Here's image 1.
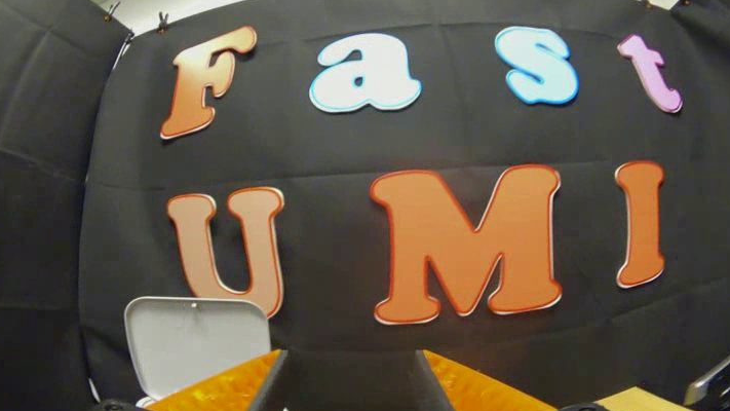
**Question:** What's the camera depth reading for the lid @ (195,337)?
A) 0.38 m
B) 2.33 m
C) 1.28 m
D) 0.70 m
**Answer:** A

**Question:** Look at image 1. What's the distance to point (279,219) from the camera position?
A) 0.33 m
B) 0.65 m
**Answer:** B

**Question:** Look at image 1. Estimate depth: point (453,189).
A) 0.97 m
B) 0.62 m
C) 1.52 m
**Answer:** B

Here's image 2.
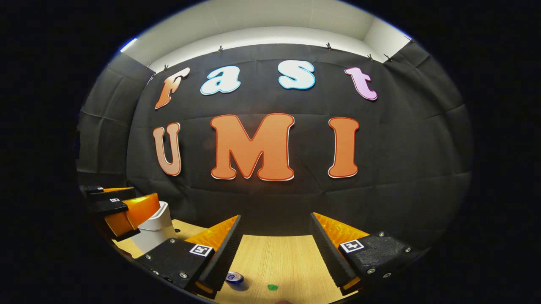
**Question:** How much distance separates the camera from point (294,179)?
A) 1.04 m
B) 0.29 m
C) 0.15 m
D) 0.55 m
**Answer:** D

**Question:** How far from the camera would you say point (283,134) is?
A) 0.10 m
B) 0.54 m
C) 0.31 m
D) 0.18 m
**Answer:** B

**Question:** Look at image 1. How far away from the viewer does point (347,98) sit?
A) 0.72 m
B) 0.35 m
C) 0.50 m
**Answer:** A

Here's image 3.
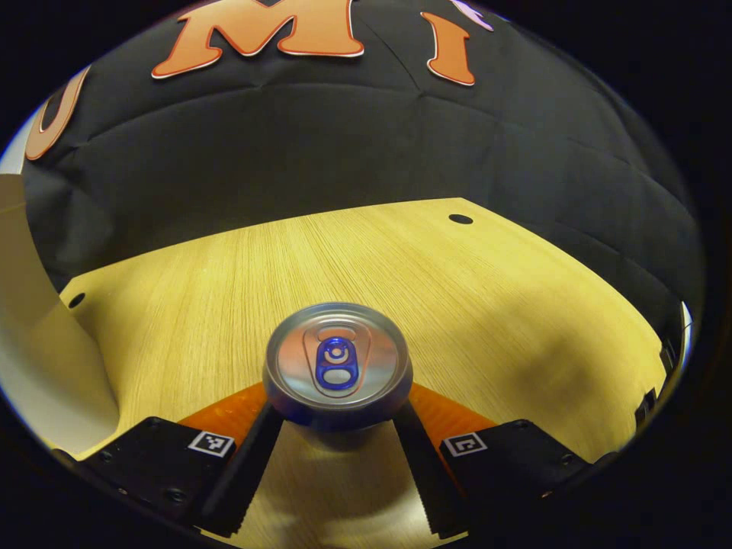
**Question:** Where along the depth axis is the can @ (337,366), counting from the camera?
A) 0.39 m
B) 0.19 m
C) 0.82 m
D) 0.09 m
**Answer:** D

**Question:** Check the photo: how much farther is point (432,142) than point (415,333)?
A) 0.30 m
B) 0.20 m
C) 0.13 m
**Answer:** B

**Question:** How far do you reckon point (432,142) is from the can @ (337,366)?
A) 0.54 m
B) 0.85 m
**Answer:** A

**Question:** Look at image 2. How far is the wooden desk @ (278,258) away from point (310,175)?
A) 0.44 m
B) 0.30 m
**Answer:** A

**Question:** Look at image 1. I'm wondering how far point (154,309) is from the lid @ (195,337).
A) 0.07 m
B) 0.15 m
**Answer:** A

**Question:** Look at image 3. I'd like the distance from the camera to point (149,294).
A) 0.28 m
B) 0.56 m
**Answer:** A

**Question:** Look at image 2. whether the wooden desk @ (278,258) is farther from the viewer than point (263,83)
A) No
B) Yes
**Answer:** A

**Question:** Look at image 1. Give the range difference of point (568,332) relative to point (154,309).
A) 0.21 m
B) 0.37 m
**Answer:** A

